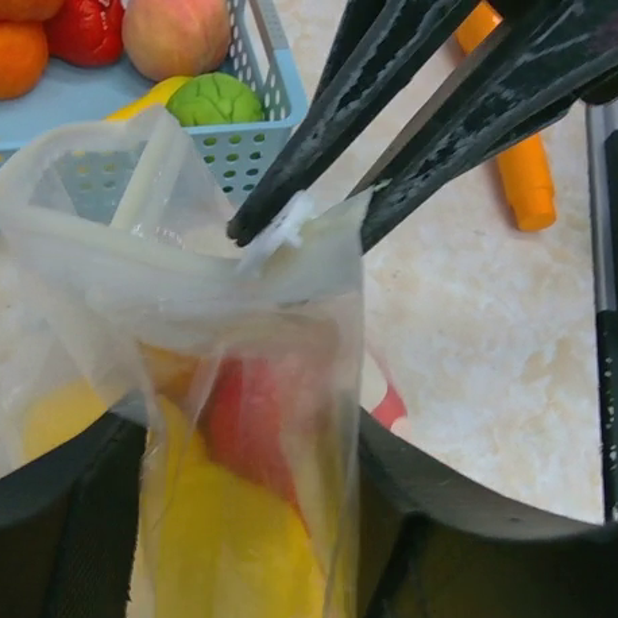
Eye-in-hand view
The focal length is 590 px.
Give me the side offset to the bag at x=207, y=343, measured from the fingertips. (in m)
left: 0.005
